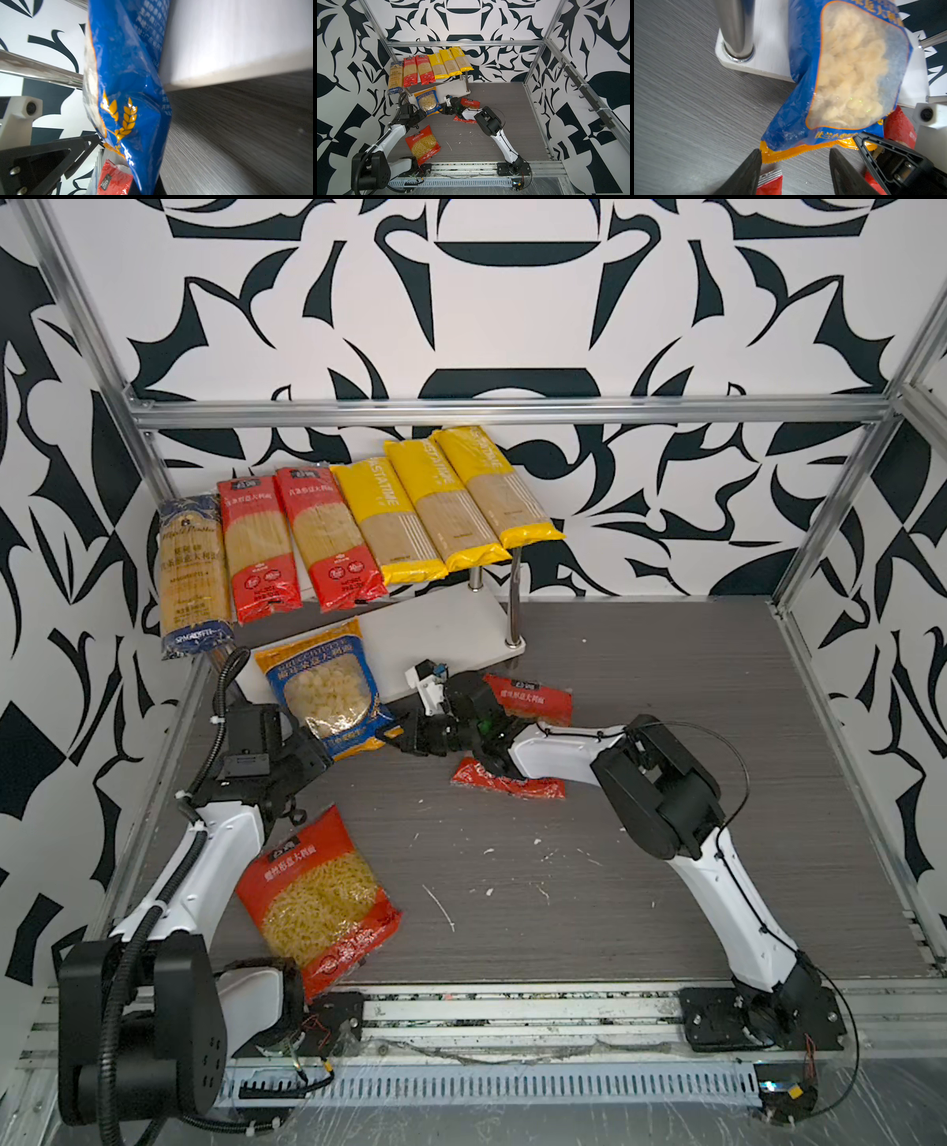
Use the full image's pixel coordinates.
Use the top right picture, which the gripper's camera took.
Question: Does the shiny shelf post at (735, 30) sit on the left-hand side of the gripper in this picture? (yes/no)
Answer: yes

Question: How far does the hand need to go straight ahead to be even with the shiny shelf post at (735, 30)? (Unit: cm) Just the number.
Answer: 2.5

